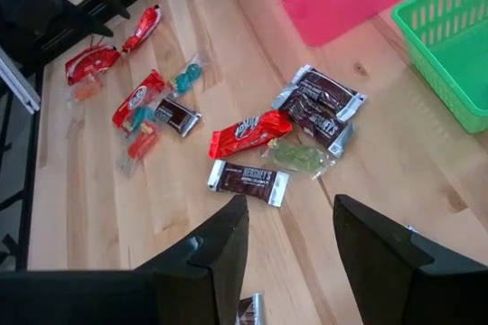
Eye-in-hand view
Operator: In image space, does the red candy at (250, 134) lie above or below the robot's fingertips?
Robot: above
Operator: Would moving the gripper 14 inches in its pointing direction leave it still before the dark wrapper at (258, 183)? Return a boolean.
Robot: false
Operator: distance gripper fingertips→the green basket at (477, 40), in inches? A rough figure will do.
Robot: 10
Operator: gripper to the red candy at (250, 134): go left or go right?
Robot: left
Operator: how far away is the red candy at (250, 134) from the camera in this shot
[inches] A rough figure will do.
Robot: 11
